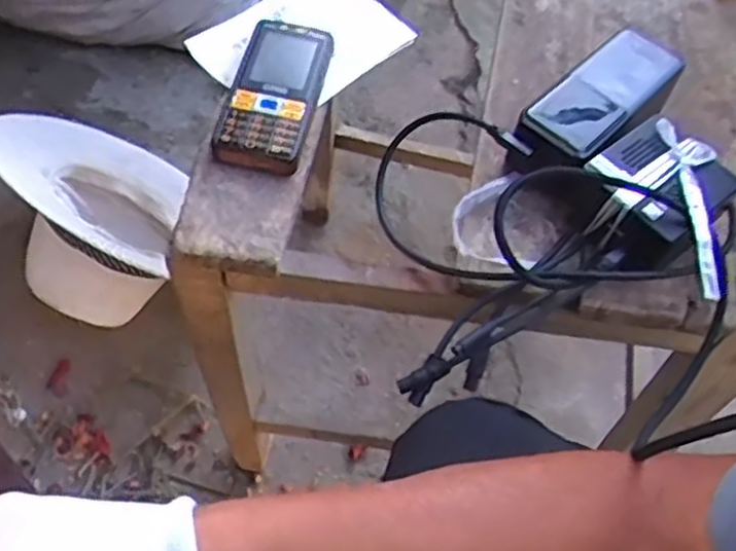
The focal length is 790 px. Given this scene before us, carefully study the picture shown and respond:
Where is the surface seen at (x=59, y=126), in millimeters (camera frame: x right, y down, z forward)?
(-366, -176, 932)

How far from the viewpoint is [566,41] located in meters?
0.574

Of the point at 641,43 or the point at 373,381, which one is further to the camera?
the point at 373,381

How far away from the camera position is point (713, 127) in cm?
55.4

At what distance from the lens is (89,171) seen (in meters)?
0.928

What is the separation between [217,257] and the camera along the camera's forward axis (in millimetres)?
485

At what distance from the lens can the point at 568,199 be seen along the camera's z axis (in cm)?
50.4

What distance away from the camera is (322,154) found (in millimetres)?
916

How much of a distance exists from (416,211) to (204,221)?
0.575m

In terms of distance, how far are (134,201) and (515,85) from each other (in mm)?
565

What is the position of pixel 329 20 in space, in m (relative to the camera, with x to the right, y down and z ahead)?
(-0.029, -0.196, 0.603)

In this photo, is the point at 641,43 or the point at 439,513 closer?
the point at 439,513

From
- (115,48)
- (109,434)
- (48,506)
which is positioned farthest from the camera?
(115,48)

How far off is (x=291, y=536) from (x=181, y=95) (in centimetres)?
89.0

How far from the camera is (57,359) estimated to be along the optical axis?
90.1 cm

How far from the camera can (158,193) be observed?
3.206 feet

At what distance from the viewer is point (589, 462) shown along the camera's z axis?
0.368 m

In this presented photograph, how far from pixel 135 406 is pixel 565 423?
1.624ft

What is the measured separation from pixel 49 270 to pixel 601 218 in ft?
2.009

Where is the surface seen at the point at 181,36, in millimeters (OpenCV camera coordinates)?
(-263, -338, 1109)

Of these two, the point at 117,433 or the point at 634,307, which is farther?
the point at 117,433

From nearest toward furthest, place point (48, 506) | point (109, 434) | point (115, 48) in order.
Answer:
point (48, 506)
point (109, 434)
point (115, 48)

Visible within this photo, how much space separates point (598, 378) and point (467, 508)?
62.0cm
